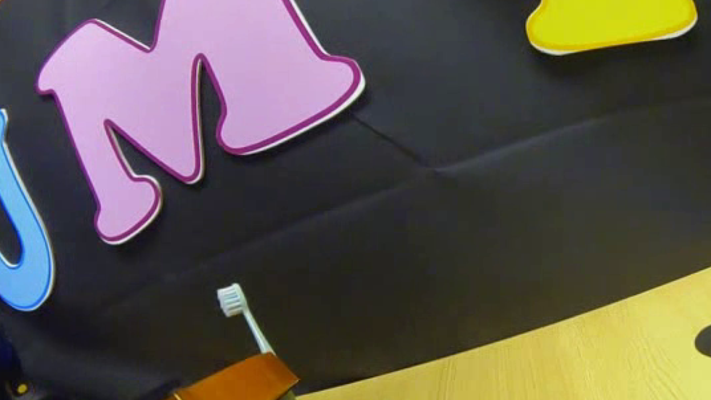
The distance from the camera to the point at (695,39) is 27.9 centimetres.
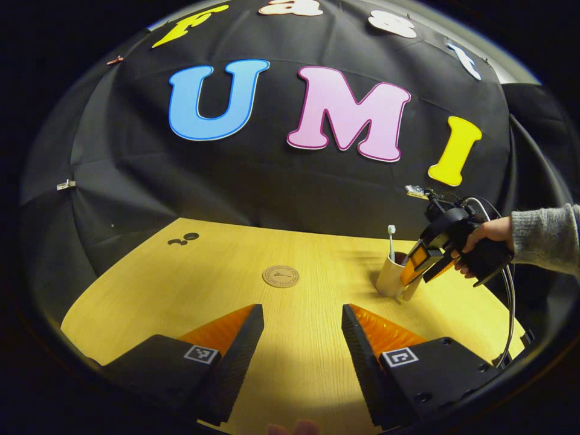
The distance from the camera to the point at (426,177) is 54.9 centimetres.
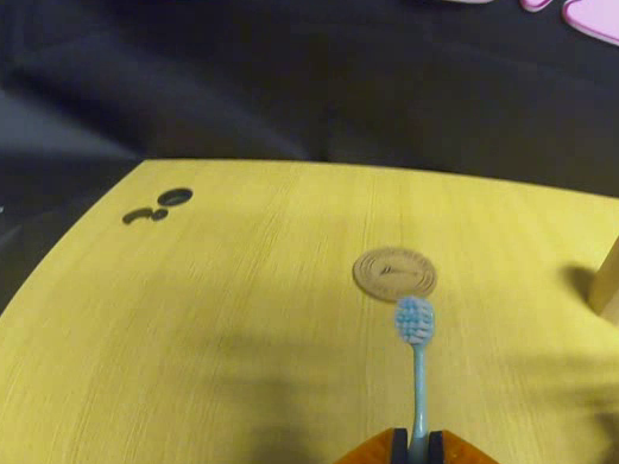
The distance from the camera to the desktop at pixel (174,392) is 28.1 centimetres.
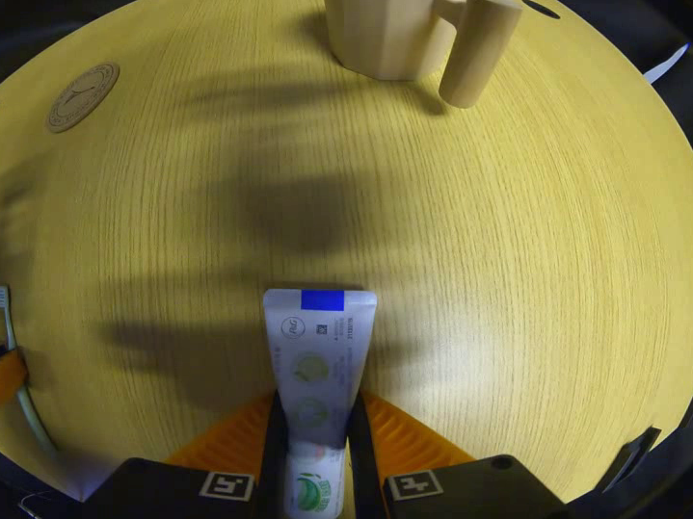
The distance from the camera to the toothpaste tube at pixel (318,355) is 10.5 centimetres.
